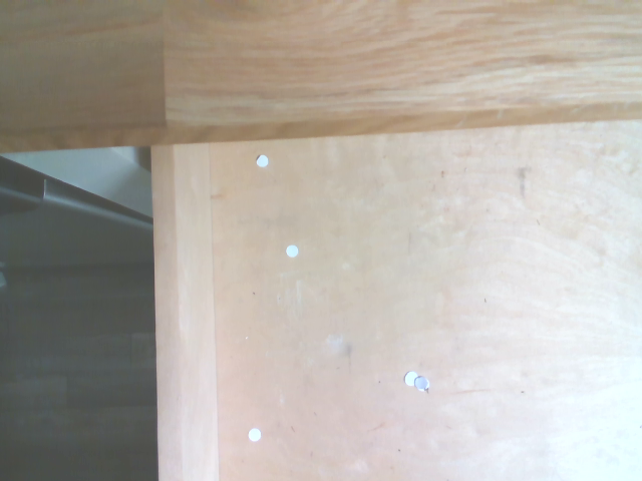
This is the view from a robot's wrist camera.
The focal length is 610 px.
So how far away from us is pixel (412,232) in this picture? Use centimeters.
Roughly 39.6 centimeters.
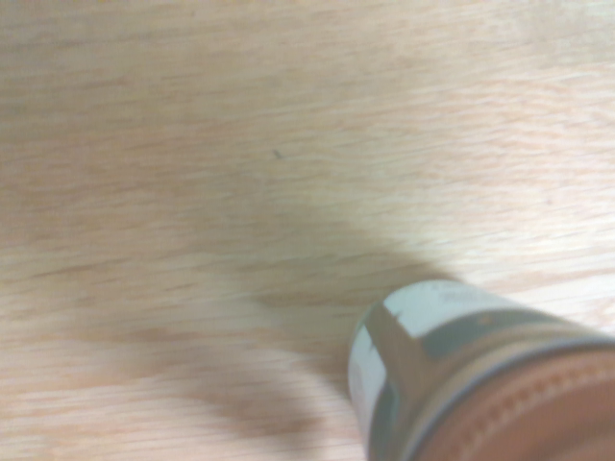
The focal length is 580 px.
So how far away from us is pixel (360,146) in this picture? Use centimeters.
Roughly 16.1 centimeters.
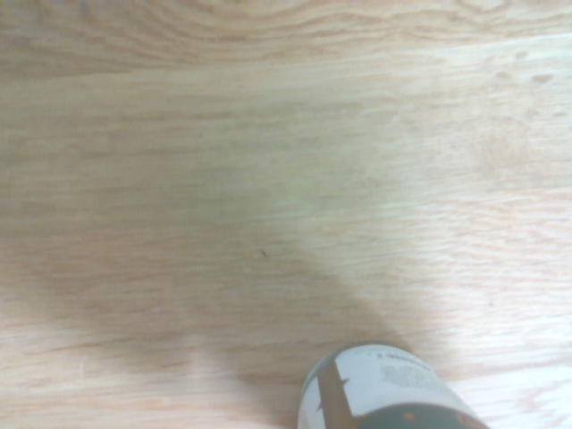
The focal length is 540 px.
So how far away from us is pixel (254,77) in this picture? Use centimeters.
Roughly 17.9 centimeters.
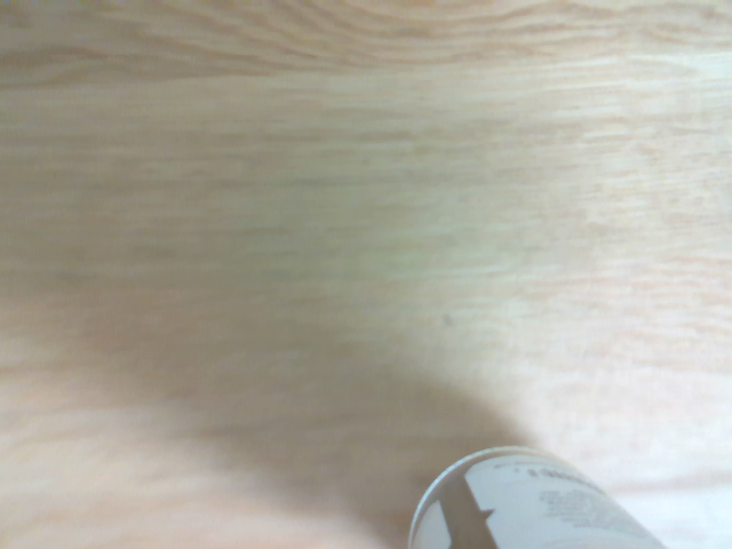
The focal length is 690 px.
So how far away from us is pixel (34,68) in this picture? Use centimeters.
Roughly 16.8 centimeters.
